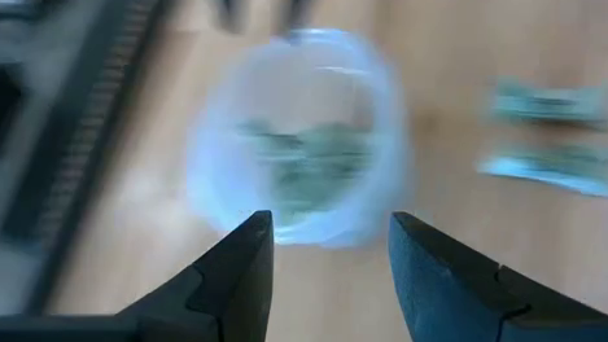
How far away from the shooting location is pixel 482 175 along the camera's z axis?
227 mm

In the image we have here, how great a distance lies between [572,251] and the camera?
0.197 meters

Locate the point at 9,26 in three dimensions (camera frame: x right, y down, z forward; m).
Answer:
(-1.955, -0.959, 2.681)

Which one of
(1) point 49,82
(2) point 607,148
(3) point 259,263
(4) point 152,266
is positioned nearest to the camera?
(3) point 259,263

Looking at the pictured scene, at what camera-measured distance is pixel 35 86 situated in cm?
225.7

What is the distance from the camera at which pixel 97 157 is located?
0.375 metres

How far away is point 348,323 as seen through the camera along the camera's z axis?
9.21 inches

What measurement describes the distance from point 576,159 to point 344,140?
0.111 meters

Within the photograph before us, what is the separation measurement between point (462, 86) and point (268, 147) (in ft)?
0.397

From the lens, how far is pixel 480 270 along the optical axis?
7.4 centimetres

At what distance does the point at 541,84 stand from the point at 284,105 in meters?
0.141

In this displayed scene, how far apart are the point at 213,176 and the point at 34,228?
1.983 meters

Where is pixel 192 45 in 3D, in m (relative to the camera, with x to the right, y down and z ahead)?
(-0.104, -0.116, 0.383)

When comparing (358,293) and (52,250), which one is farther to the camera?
(52,250)

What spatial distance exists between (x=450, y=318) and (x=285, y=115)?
0.570 feet

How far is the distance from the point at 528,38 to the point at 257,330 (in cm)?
23.6

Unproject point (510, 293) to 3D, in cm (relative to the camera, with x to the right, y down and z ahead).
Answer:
(3.2, 1.9, 6.6)

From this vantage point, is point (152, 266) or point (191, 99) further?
point (191, 99)

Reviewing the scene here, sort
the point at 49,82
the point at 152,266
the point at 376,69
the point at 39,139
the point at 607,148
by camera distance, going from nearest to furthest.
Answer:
the point at 376,69 → the point at 607,148 → the point at 152,266 → the point at 39,139 → the point at 49,82

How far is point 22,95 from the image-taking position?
225.1 centimetres

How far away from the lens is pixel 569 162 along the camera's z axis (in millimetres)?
204

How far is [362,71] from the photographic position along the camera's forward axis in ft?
0.624

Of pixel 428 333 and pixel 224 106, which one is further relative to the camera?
pixel 224 106
